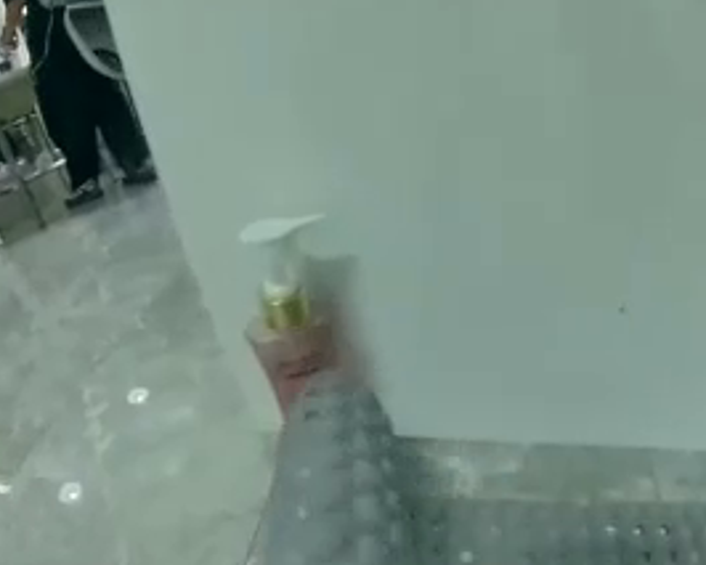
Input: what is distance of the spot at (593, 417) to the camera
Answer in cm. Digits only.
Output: 35.6
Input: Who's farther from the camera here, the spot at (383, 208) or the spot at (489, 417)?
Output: spot at (489, 417)
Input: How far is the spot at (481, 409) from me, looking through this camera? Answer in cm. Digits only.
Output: 37.7
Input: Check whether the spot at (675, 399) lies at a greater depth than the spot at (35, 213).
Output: Nope
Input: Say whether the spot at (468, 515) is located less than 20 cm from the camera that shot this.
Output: Nope
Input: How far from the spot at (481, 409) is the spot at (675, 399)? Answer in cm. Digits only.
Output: 19.9
